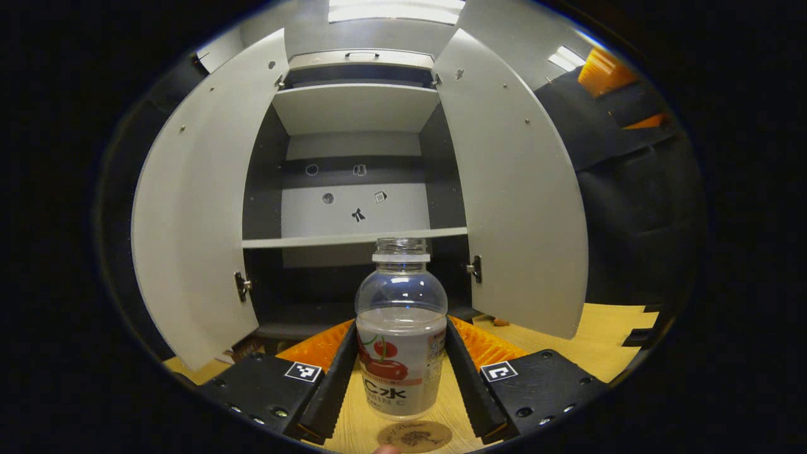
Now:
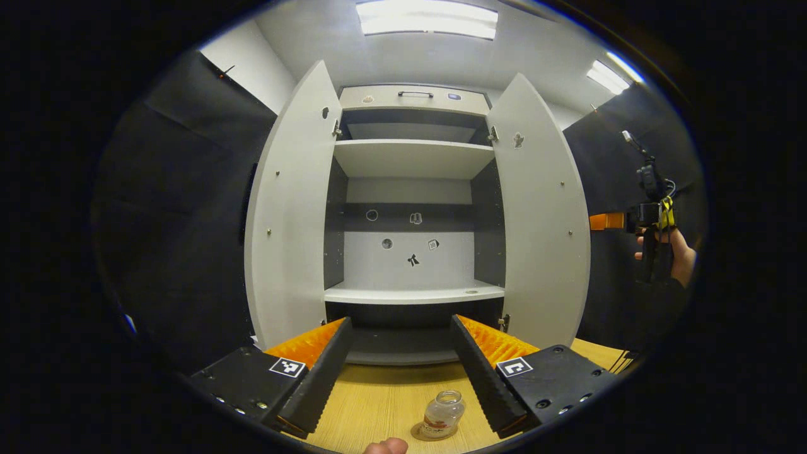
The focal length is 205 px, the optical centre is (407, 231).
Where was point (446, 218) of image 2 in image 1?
[392, 170]
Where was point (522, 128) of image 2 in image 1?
[464, 66]
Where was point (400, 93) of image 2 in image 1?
[347, 54]
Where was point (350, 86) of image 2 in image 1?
[302, 54]
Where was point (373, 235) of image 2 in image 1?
[313, 190]
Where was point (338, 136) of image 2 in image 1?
[280, 88]
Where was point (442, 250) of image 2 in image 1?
[391, 203]
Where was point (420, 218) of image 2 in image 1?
[365, 170]
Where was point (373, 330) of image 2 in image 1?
[319, 303]
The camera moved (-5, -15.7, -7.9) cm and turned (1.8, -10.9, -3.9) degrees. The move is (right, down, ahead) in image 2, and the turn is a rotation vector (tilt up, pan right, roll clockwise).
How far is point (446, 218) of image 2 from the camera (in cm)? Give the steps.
In image 1: (392, 170)
Lens distortion: too large to triangulate
Depth by eye ≈ 74.0 cm
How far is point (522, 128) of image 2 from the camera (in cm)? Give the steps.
In image 1: (464, 66)
Lens distortion: too large to triangulate
Depth by eye ≈ 35.4 cm
